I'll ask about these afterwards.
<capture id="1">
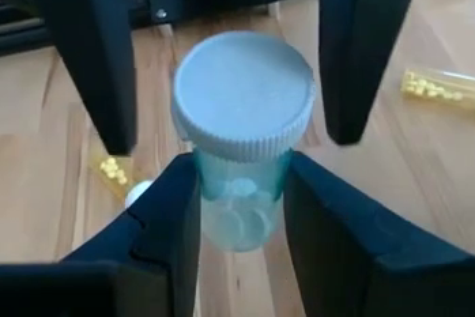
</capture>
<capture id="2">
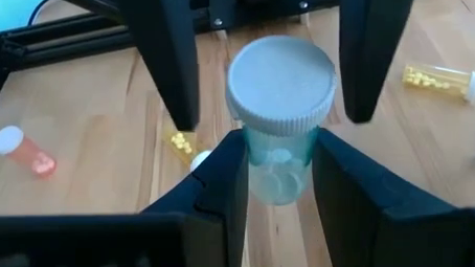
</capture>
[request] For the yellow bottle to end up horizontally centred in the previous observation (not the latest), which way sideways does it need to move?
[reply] left
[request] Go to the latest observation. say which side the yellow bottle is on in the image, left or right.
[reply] right
